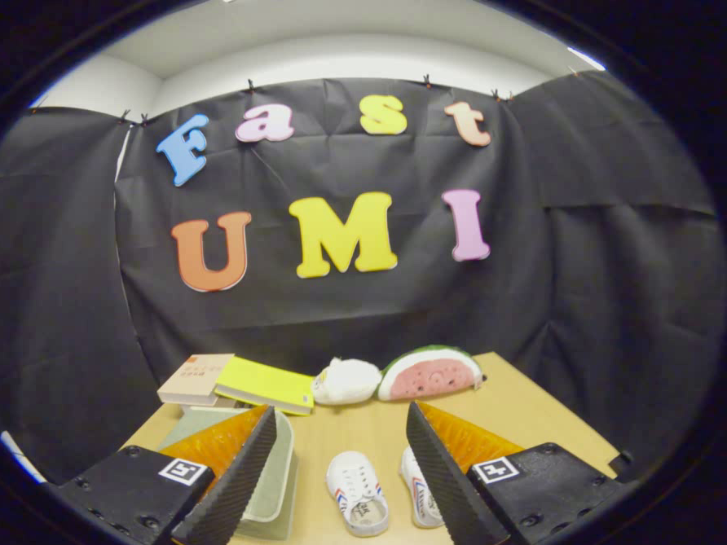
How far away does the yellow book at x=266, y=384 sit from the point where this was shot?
About 61.8cm from the camera.
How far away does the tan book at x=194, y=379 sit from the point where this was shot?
About 56.5cm from the camera.
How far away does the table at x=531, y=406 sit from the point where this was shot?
About 46.9cm from the camera.
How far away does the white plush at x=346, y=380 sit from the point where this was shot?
About 62.5cm from the camera.
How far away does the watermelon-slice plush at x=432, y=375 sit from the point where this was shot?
About 61.3cm from the camera.
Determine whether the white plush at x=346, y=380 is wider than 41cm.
no
